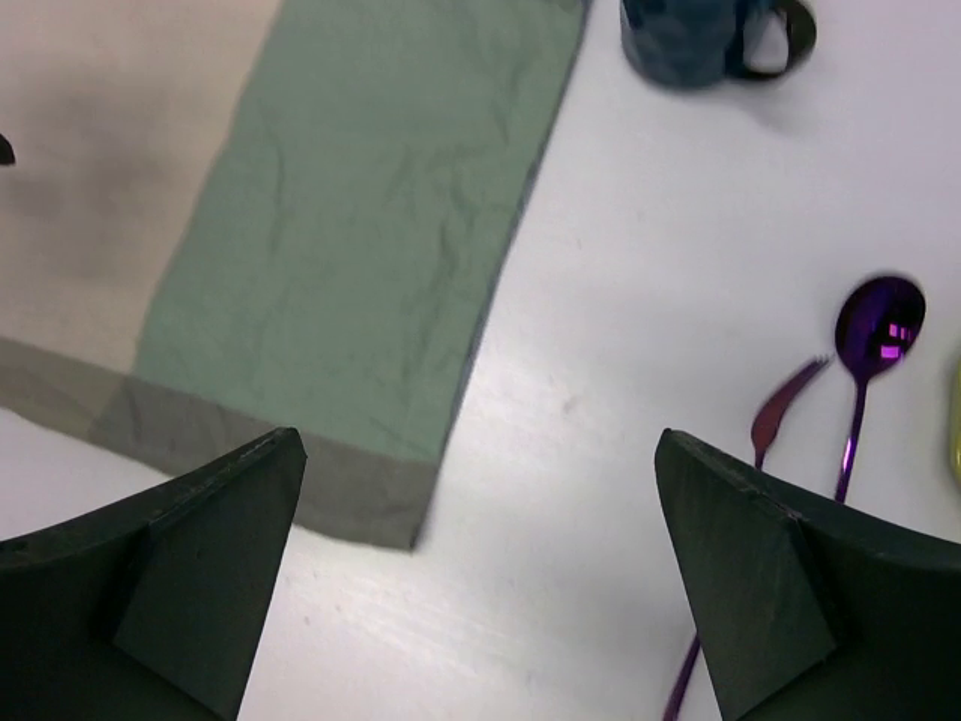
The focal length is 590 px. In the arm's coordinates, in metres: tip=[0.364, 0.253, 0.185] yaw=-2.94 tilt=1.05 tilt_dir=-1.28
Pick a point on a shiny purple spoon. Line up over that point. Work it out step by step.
Shiny purple spoon: at (879, 338)
Going straight down, the gripper lands at: (531, 456)
Offset right in the image ≈ 0.174 m
Offset up in the image ≈ 0.054 m
Image right, in the arm's axes = (cos(yaw), sin(yaw)) = (cos(-2.94), sin(-2.94)) = (-0.980, -0.200)
Image up, in the arm's axes = (-sin(yaw), cos(yaw)) = (0.200, -0.980)
Move = offset right · image right + offset up · image up = 0.174 · (-0.980, -0.200) + 0.054 · (0.200, -0.980) = (-0.160, -0.088) m
Target = tip + move = (0.364, 0.253) + (-0.160, -0.088) = (0.204, 0.165) m
Distance to move = √((-0.160)² + (-0.088)²) = 0.183 m
Lined up already (within 0.02 m)? 0.183 ≥ 0.02, so no
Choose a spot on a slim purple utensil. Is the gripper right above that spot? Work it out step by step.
Slim purple utensil: at (784, 407)
Going straight down, the gripper lands at: (531, 456)
Offset right in the image ≈ 0.132 m
Offset up in the image ≈ 0.023 m
Image right, in the arm's axes = (cos(yaw), sin(yaw)) = (cos(-2.94), sin(-2.94)) = (-0.980, -0.200)
Image up, in the arm's axes = (-sin(yaw), cos(yaw)) = (0.200, -0.980)
Move = offset right · image right + offset up · image up = 0.132 · (-0.980, -0.200) + 0.023 · (0.200, -0.980) = (-0.125, -0.049) m
Target = tip + move = (0.364, 0.253) + (-0.125, -0.049) = (0.239, 0.204) m
Distance to move = √((-0.125)² + (-0.049)²) = 0.134 m
Lined up (within 0.02 m)? 0.134 ≥ 0.02, so no
